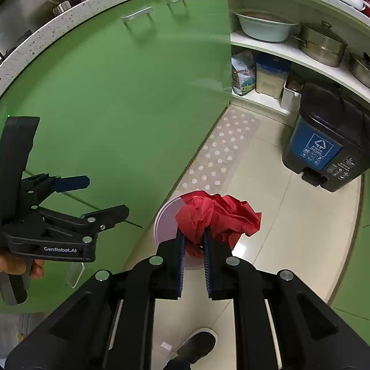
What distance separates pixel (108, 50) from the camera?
221 millimetres

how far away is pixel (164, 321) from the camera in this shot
594 millimetres

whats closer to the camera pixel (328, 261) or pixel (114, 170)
pixel (114, 170)

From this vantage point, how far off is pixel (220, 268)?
72 millimetres

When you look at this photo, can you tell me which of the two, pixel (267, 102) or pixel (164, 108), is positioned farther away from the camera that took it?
pixel (267, 102)

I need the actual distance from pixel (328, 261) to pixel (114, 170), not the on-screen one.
916 millimetres

